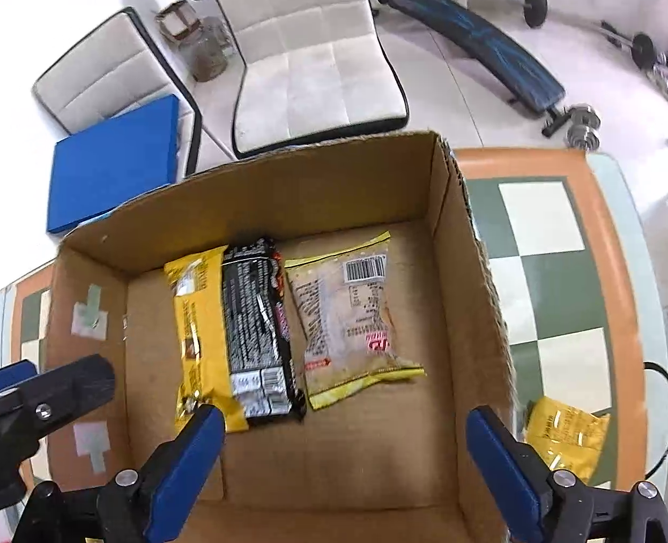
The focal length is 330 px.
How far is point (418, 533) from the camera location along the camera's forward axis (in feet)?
0.54

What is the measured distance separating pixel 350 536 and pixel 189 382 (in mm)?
169

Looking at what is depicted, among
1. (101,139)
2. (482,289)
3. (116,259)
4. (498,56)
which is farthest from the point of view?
(498,56)

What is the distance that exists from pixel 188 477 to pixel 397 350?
18.3cm

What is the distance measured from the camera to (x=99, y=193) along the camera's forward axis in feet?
2.19

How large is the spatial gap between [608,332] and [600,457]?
0.377 feet

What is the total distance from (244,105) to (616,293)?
0.86m

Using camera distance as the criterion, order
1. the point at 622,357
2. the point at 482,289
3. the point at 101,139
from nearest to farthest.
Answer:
the point at 482,289 → the point at 622,357 → the point at 101,139

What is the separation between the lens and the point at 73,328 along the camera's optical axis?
0.753ft

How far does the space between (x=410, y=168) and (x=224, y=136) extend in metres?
1.28

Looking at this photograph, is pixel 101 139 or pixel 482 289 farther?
pixel 101 139

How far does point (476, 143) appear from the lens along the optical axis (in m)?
1.04

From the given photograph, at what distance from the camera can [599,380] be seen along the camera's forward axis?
0.21 metres

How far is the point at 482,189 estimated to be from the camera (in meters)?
0.29

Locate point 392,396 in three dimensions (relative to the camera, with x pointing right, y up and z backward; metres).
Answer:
(0.042, -0.090, -0.227)

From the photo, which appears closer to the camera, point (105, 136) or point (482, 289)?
point (482, 289)

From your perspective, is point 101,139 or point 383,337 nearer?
point 383,337

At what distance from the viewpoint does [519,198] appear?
275mm

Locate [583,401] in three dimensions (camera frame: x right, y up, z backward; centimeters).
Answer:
(21.5, -10.4, -21.0)

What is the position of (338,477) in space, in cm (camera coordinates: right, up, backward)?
(0.2, -15.5, -21.7)

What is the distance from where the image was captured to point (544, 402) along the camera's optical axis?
209 millimetres

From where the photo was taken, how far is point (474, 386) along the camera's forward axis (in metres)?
0.17

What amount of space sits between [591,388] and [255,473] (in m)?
0.30
